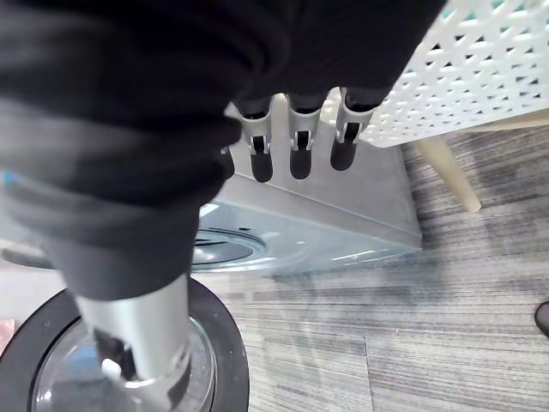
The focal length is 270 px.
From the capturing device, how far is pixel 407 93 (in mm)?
150

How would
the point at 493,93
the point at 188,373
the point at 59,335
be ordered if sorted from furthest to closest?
the point at 59,335
the point at 493,93
the point at 188,373

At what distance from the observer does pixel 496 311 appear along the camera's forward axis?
43.8cm

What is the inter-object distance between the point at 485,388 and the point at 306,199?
0.452m

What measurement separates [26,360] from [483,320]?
654mm

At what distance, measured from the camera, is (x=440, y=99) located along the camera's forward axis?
15.1cm

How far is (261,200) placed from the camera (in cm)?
26.9

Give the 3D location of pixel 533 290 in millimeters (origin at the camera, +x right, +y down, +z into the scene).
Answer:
(413, 108, 406)

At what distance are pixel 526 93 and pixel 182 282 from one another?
0.192 meters

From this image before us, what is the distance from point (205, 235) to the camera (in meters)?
0.342

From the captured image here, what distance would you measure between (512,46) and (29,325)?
472mm

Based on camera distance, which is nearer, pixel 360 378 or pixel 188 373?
pixel 188 373

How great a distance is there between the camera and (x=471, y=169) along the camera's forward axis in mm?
476

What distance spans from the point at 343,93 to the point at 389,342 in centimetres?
58.9

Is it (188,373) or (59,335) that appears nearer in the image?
(188,373)

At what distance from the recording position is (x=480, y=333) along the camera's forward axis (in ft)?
1.482

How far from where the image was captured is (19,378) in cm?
30.4

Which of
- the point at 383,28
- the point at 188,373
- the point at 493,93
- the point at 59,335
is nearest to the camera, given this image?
the point at 383,28

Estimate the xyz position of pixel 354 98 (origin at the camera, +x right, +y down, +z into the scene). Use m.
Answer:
(0.036, -0.047, 0.106)

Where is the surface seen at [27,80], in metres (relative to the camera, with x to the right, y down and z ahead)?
(-0.037, -0.022, 0.042)

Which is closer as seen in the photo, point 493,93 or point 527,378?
point 493,93

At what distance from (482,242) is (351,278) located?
26.5cm

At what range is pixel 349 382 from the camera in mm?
621
